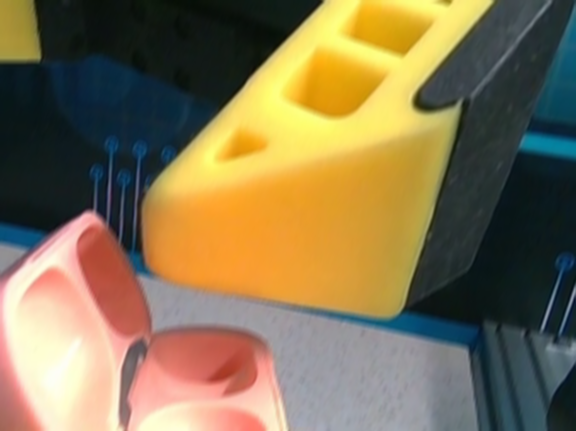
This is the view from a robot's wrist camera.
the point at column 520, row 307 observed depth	766 millimetres.
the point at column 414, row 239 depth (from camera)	89 millimetres.
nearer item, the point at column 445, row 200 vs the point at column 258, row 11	The point at column 445, row 200.
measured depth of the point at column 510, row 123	98 millimetres.
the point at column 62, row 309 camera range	73 millimetres.
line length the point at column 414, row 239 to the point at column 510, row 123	24 millimetres.
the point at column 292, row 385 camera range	607 millimetres.
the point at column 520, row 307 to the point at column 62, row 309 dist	752 millimetres.
